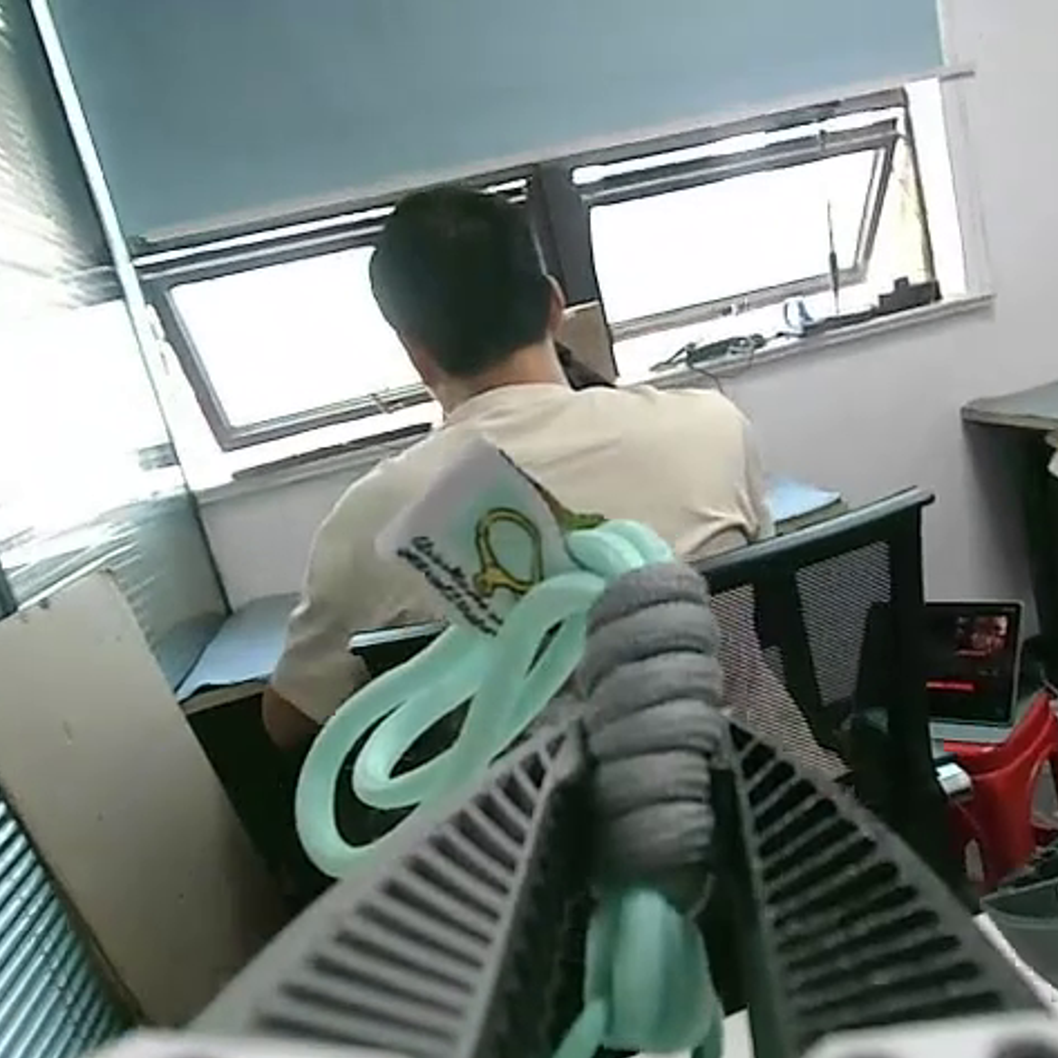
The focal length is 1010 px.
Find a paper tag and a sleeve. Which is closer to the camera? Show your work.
Paper tag: pixel (484, 535), depth: about 15.5 cm
Sleeve: pixel (314, 676), depth: about 105.4 cm
Compare the depths: 15.5 < 105.4
Answer: paper tag
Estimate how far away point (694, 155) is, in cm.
220.0
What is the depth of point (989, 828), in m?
1.431
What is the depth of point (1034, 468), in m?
2.299
